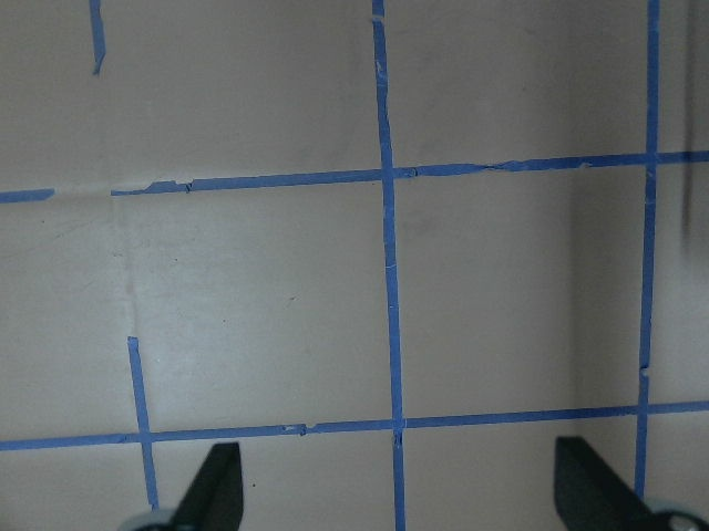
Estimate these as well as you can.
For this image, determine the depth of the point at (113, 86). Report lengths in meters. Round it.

It's 0.45 m away.

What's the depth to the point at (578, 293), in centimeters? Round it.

Looks like 48 cm.

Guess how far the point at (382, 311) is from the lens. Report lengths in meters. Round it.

Close to 0.48 m.

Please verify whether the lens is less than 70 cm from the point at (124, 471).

Yes

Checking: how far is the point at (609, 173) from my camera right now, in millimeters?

The depth is 463 mm.

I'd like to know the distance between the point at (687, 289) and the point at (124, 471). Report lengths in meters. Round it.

That's roughly 0.57 m.

